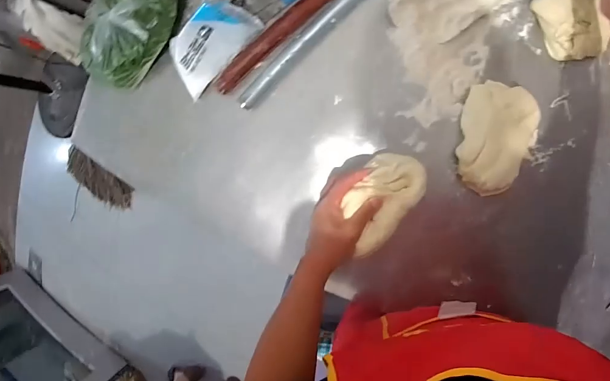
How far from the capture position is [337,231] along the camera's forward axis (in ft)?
1.488

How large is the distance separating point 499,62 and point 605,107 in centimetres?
20.3

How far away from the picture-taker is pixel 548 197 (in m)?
0.487

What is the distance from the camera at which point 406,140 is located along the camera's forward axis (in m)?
0.512

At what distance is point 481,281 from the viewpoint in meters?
0.526

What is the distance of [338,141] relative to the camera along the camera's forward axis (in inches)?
21.40

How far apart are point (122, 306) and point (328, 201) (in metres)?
1.527

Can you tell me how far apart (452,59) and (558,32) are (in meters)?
0.169

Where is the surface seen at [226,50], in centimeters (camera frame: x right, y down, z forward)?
(-12.1, -19.6, 51.2)

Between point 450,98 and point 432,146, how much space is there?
0.075m

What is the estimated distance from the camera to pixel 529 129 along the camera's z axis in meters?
0.437

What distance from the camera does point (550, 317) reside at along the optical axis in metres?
0.511

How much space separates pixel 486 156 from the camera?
44.7 centimetres

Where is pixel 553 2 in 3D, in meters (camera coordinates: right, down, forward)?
(0.351, -0.269, 0.399)

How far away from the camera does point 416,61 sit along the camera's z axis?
19.10 inches

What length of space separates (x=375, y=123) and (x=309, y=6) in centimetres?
19.7

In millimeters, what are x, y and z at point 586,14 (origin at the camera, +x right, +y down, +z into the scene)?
(403, -250, 383)
